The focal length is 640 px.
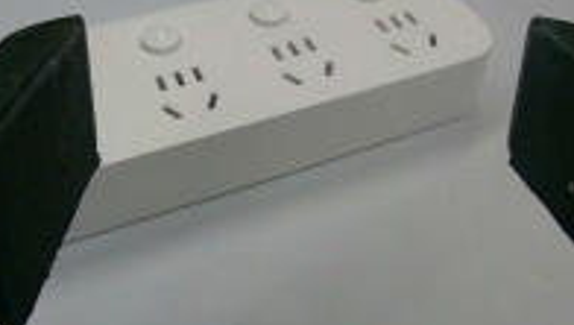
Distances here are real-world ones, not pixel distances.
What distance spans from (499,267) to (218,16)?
13.3 centimetres

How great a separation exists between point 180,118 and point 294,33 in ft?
0.192

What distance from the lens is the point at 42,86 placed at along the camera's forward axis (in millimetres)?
84

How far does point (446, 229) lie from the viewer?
219mm

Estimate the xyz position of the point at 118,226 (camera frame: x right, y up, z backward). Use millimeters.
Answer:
(-57, -21, -215)

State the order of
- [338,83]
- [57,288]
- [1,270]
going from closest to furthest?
[1,270] → [57,288] → [338,83]

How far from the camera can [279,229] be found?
0.710 feet

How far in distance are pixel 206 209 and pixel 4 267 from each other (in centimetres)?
14.4

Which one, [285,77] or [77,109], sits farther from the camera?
[285,77]

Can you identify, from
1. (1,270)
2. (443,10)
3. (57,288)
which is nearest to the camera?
(1,270)

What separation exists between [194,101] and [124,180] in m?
0.035

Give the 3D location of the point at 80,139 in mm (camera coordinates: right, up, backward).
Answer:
(-32, 4, -99)

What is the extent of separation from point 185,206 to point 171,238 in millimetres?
13

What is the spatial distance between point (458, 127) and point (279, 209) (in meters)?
0.080

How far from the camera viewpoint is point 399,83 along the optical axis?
0.731 feet

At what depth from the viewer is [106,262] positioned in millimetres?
206

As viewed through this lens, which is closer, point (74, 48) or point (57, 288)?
point (74, 48)

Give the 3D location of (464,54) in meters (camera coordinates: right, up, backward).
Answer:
(0.064, 0.040, -0.231)

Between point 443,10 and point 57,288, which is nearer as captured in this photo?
point 57,288

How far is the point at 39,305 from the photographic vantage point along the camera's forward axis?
195 mm

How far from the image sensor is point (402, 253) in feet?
0.696

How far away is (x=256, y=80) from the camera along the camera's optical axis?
219 millimetres

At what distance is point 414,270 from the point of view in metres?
0.208
